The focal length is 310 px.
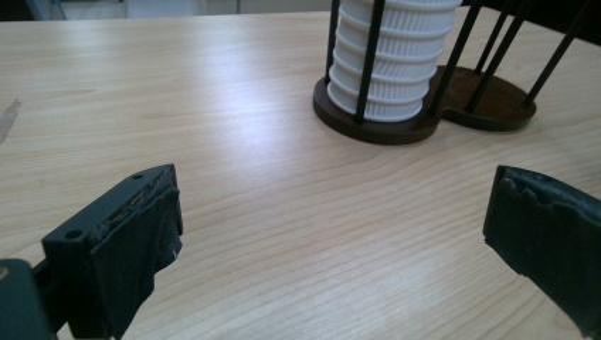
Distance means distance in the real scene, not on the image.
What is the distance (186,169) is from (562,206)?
0.179m

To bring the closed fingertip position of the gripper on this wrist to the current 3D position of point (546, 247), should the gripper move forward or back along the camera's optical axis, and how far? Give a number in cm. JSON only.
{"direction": "back", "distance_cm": 4.4}

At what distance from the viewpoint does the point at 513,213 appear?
7.5 centimetres

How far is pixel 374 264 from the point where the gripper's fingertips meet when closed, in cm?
6.3

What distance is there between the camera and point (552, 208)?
0.066m

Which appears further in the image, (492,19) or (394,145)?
(492,19)

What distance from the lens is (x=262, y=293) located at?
0.446ft

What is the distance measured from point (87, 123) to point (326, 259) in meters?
0.195

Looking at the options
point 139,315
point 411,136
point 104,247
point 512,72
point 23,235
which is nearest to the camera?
point 104,247

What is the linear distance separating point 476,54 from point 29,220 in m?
0.470

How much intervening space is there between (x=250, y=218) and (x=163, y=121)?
0.379 ft

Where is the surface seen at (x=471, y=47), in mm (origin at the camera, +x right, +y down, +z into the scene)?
(234, -166, 414)

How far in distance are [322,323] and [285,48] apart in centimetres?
30.9

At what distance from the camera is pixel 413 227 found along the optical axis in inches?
6.76

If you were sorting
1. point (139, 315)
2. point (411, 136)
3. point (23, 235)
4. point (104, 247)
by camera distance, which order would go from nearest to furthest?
point (104, 247), point (139, 315), point (23, 235), point (411, 136)

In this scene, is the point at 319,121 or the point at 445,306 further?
the point at 319,121

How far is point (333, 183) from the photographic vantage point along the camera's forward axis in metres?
0.193

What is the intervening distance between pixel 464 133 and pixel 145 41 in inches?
13.32

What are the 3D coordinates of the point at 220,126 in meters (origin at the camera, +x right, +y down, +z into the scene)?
(-0.059, -0.032, 0.230)

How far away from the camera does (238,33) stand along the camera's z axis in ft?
1.262

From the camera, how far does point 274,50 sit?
0.352m

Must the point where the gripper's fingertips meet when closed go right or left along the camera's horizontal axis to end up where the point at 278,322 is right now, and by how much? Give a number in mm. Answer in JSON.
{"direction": "left", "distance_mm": 19}

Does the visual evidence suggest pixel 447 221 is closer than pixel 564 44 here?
Yes

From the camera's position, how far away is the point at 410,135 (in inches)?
8.86

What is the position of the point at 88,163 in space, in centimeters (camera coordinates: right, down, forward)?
(-13.0, -0.3, 18.9)

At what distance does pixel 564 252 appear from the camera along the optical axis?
6.5 centimetres

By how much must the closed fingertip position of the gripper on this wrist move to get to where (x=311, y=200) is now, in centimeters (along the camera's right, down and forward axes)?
(-0.4, 1.2, 6.9)
